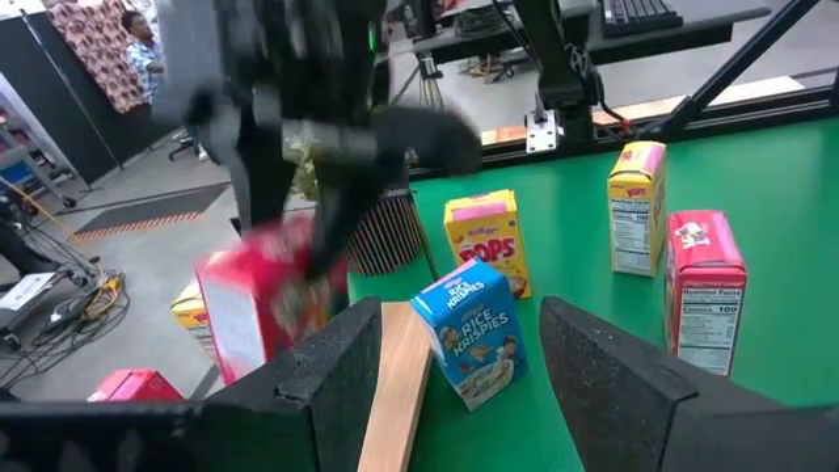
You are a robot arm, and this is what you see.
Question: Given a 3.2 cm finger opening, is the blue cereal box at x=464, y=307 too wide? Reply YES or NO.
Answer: YES

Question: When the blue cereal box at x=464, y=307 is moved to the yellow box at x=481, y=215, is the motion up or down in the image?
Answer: up

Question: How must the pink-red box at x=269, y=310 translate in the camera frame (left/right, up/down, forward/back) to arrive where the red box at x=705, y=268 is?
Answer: 27 cm right, 1 cm up, 9 cm forward

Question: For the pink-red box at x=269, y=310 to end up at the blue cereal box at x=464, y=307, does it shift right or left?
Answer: right

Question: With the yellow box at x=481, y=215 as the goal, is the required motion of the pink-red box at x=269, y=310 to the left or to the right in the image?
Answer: right

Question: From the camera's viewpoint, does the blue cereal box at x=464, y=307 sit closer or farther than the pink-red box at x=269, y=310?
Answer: farther

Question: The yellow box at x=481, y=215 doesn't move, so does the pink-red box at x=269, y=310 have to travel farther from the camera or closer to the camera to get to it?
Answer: farther

